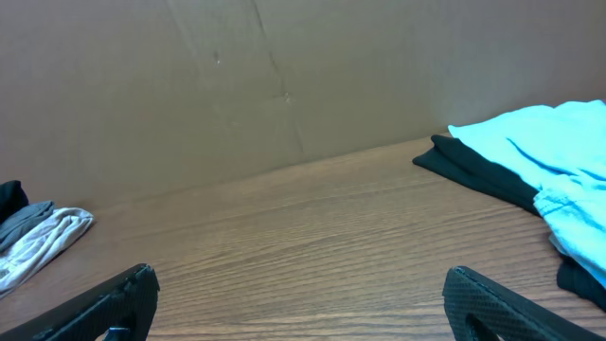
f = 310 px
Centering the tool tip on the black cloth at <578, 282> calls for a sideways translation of 23 cm right.
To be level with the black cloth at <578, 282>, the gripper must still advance 12 cm.
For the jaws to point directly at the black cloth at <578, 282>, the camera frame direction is down.
